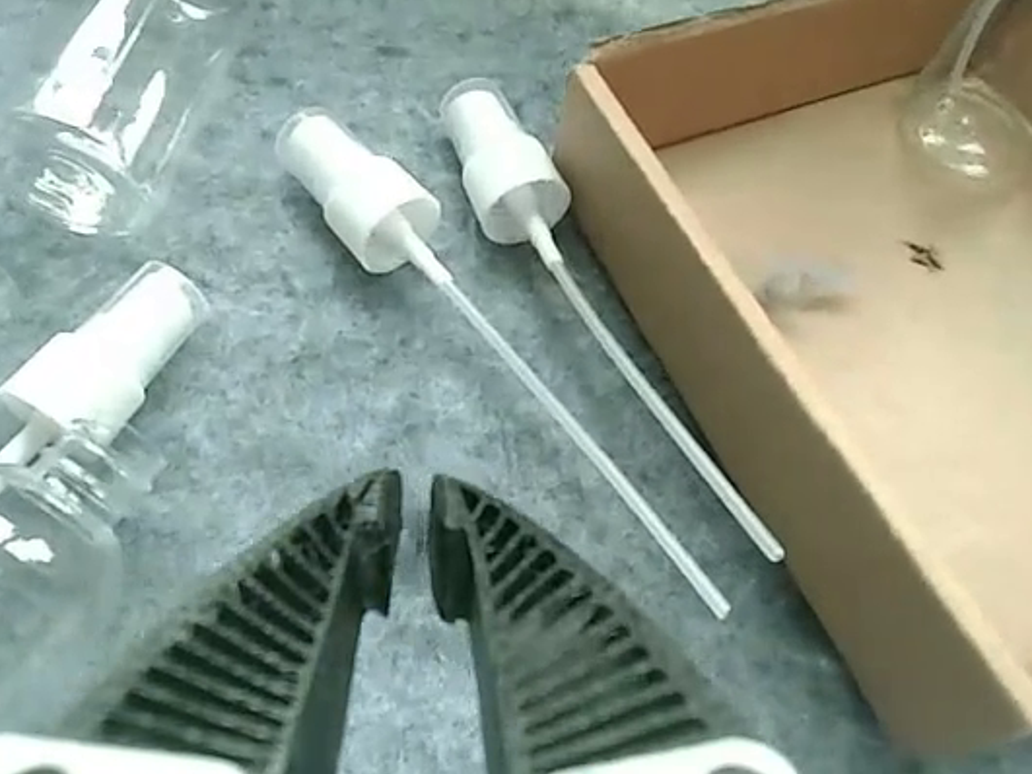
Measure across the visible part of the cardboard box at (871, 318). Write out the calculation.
Actual size ≈ 16.0 cm
Endpoints: (757, 8), (1023, 731)
Size in pixels = √((1023 − 757)² + (731 − 8)²) = 770 px
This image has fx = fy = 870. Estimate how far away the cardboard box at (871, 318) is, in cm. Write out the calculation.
Distance = focal length × actual size / size in pixels = 870 × 16.0 / 770 = 18.1 cm
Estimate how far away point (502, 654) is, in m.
0.088
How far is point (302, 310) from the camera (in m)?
0.203
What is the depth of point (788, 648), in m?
0.175
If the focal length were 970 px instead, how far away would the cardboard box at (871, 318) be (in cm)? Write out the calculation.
Distance = focal length × actual size / size in pixels = 970 × 16.0 / 770 = 20.2 cm
